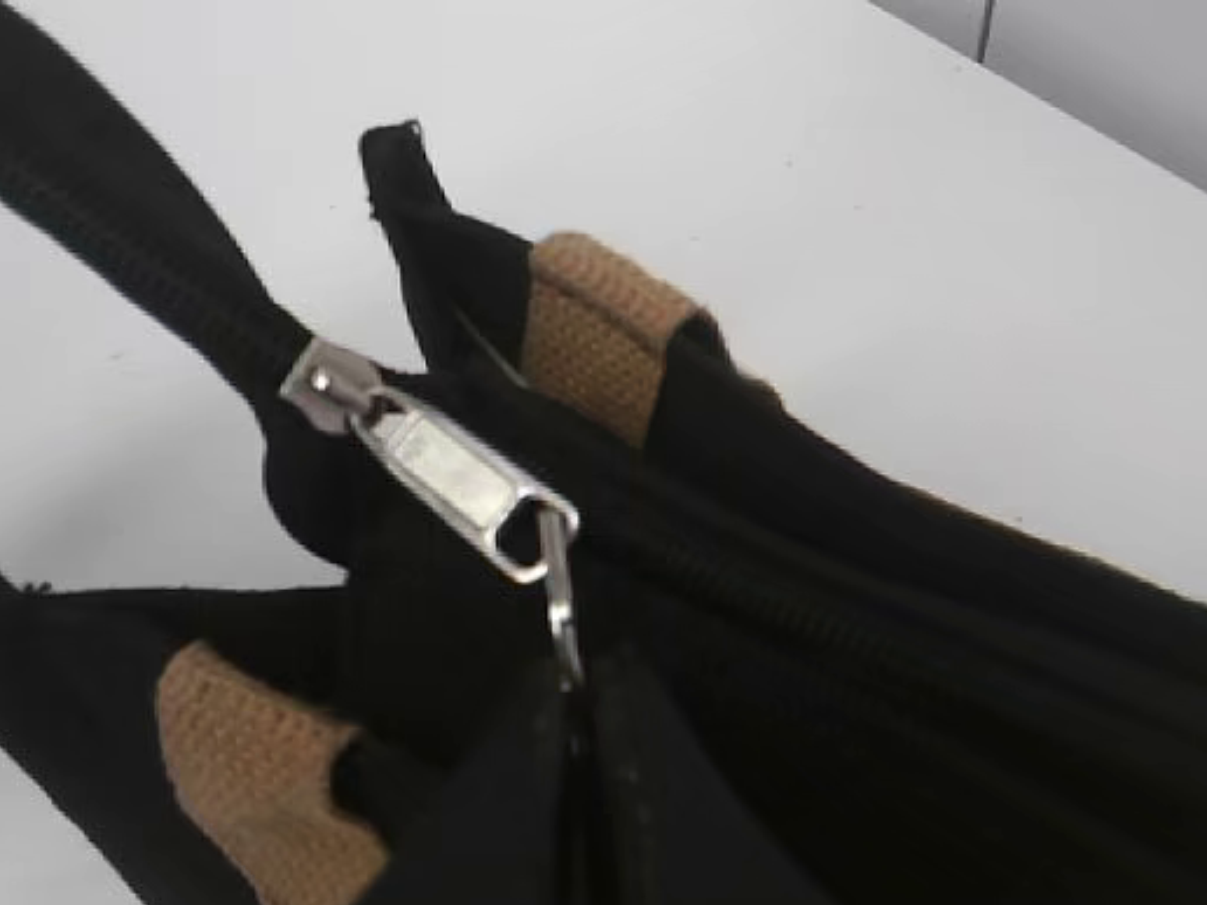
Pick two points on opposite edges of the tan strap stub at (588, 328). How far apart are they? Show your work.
True size ≈ 2.6 cm
Edge pixels: (530, 295), (662, 371)
Size in the image = √((662 − 530)² + (371 − 295)²) = 152 px
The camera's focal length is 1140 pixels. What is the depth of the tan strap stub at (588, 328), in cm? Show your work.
Depth = focal length × true size ÷ size in the image = 1140 × 2.6 ÷ 152 = 19.5 cm
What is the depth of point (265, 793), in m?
0.151
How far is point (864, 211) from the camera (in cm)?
39.0
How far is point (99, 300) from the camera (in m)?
0.413
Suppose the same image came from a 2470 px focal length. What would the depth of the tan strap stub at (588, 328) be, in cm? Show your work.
Depth = focal length × true size ÷ size in the image = 2470 × 2.6 ÷ 152 = 42.2 cm
